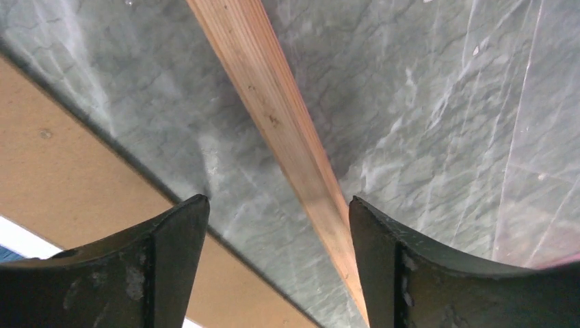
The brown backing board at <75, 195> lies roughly 9.5cm from the fingertips.
